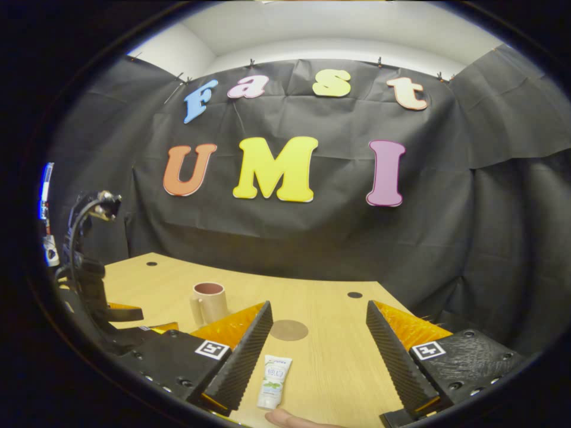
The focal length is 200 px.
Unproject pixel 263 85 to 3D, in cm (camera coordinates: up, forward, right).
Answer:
(84.2, 87.2, -17.6)

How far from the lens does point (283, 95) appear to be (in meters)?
0.84

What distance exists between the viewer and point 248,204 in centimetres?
78.9

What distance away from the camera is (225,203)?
2.634ft

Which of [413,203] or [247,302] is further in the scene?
[413,203]

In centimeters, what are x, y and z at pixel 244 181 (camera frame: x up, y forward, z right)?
(15.8, 80.5, -18.0)

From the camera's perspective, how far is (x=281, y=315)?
1.396 ft

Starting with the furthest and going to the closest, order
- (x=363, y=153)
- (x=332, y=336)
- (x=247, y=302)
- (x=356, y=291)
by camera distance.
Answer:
(x=363, y=153), (x=356, y=291), (x=247, y=302), (x=332, y=336)

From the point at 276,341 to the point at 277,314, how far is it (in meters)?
0.12

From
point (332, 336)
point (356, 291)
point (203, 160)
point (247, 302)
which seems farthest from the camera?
point (203, 160)

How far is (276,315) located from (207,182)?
0.70 meters

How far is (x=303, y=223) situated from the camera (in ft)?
2.43

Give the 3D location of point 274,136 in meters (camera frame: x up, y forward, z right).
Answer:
(0.403, 0.815, -0.065)

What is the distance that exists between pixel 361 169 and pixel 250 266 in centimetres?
64.4

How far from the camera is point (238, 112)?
87.1 cm

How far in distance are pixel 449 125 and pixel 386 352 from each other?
1.06m

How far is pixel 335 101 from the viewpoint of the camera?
2.565 feet

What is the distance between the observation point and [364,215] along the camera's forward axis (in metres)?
0.69

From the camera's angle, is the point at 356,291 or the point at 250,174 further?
the point at 250,174

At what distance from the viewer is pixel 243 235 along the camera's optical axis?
0.77m

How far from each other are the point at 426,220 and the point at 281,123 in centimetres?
81.3

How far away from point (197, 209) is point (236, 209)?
201 mm

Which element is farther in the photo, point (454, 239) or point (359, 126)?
point (359, 126)
